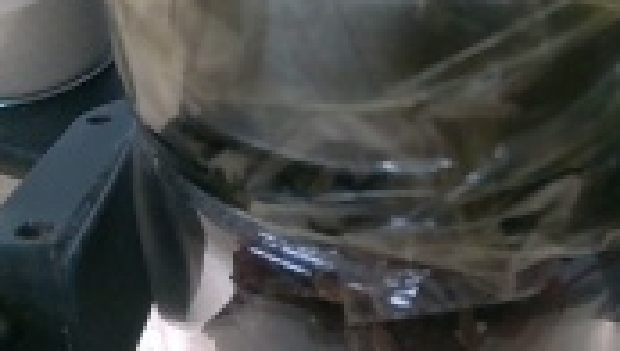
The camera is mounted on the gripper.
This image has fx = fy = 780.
The surface at (507, 191) is how far from the camera?
Answer: Approx. 6.7 cm
The surface at (464, 51) is how far from the camera?
Answer: Approx. 6.0 cm
The surface at (16, 270) is how far from the camera?
Answer: Approx. 7.7 cm
The surface at (449, 105) is how far from the camera?
Answer: Approx. 6.2 cm
